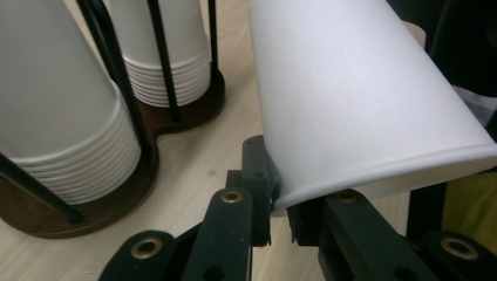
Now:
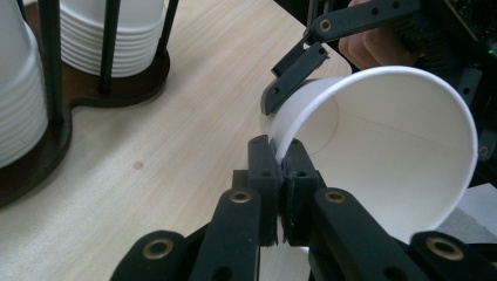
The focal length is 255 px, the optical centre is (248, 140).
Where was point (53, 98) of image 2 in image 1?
[139, 131]
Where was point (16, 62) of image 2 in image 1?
[109, 108]
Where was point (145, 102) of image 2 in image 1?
[210, 120]
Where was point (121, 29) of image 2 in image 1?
[174, 66]
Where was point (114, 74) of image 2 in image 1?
[180, 103]
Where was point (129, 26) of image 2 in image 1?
[180, 61]
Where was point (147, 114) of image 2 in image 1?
[212, 129]
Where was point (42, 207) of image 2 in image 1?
[147, 214]
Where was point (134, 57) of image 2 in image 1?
[192, 85]
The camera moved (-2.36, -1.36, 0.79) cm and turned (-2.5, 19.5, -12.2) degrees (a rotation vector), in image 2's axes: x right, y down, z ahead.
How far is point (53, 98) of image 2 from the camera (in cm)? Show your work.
Match in image 1: (139, 131)
Lens distortion: small
Corrected for the turn = (139, 131) rotated by (2.5, -19.5, 12.2) degrees = (20, 77)
Disparity in x = 20 - 53 = -33 px
Pixels from centre = 20 - 248 = -228 px
Depth = (focal length × move right - pixels from centre × move ahead) / disparity = (255 × (-2.36) - (-228) × 0.79) / (-33) = (-601.8 - (-180.12)) / (-33) = -421.68 / (-33) = 12.8 cm
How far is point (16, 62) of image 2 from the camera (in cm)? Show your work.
Match in image 1: (109, 108)
Lens distortion: small
Corrected for the turn = (109, 108) rotated by (2.5, -19.5, 12.2) degrees = (-22, 36)
Disparity in x = -22 - 16 = -38 px
Pixels from centre = -22 - 248 = -270 px
Depth = (focal length × move right - pixels from centre × move ahead) / disparity = (255 × (-2.36) - (-270) × 0.79) / (-38) = (-601.8 - (-213.3)) / (-38) = -388.5 / (-38) = 10.2 cm
